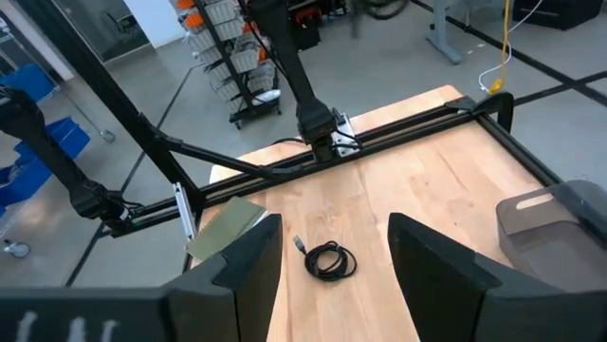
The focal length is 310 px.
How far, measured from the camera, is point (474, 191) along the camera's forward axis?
57.9 cm

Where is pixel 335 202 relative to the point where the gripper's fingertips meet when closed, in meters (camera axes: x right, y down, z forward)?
(0.058, 0.048, 0.570)

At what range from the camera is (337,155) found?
0.761 meters

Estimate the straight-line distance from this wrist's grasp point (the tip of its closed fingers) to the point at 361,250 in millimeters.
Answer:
487

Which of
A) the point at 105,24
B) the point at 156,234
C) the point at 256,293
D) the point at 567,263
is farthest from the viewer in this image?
the point at 105,24

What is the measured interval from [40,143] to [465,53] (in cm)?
290.3

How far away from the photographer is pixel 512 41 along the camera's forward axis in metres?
2.485

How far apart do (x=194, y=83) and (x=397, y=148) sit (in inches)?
167.29

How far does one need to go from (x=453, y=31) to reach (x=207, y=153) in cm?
309.0

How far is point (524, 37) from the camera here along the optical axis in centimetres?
247.2

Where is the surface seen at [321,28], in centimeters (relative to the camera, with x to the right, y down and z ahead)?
(25.4, -206.3, 438.4)

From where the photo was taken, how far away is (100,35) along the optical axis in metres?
5.376

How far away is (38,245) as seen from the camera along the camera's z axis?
2628mm

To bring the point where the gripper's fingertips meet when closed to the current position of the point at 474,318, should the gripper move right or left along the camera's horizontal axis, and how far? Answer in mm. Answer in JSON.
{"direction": "right", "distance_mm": 23}

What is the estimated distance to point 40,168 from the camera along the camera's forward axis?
299.6 centimetres

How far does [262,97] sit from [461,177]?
250.1 centimetres

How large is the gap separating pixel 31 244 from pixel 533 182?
3.589 m

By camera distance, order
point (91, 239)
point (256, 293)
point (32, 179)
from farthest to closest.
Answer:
1. point (32, 179)
2. point (91, 239)
3. point (256, 293)

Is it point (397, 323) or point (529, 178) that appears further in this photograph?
point (529, 178)

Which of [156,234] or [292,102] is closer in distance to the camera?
[156,234]

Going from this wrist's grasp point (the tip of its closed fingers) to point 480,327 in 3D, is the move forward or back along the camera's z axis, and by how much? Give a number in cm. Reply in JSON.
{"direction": "back", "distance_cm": 5.1}

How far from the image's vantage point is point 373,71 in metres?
2.893

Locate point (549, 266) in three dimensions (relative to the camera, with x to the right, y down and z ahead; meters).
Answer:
(0.353, 0.135, 0.435)

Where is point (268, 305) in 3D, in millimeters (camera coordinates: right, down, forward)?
(-10, 37, 85)

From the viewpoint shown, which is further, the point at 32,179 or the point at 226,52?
the point at 32,179

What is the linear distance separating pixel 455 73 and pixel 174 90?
11.897 ft

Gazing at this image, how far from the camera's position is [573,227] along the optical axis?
18.33 inches
